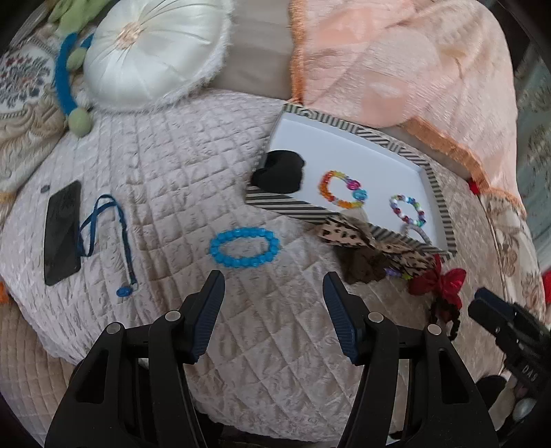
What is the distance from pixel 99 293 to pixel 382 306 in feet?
1.06

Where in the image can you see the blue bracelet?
[245,247]

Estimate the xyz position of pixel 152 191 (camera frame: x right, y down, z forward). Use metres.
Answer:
(-0.158, -0.045, 0.246)

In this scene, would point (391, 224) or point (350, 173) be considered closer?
point (391, 224)

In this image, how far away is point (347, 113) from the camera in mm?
422

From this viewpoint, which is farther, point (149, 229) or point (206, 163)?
point (206, 163)

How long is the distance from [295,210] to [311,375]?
0.595ft

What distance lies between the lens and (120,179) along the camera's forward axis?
0.793ft

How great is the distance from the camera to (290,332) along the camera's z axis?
0.19 m

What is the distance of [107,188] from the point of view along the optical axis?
234 mm

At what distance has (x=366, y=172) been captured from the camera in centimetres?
33.1

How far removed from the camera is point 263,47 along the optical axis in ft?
1.21

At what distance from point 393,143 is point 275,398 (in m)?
0.45

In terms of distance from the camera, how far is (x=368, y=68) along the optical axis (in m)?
0.34

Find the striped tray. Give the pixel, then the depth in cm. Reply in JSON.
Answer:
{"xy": [286, 203], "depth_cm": 23.9}

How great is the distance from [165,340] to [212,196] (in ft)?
0.71

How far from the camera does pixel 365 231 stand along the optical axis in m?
0.22

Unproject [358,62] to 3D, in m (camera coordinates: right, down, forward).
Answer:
(0.188, -0.360, 0.336)

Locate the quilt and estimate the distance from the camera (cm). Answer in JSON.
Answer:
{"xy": [166, 179], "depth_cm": 26.2}

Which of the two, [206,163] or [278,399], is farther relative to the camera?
[206,163]
